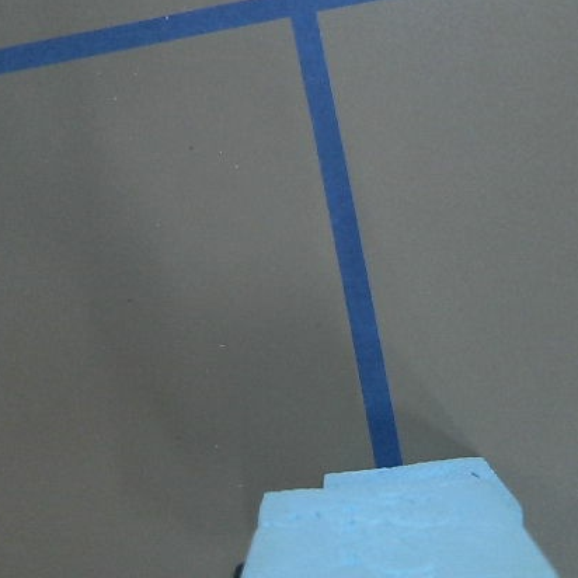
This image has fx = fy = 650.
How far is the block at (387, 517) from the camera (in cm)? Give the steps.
True size: about 6.1 cm
Endpoints: (260, 517), (521, 517)
Size in pixels = 521 - 260 = 261 px
Distance from the camera = focal length * true size / size in pixels = 650 * 6.1 / 261 = 15.2 cm
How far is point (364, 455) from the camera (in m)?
0.242
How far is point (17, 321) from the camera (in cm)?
24.6
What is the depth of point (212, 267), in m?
0.247
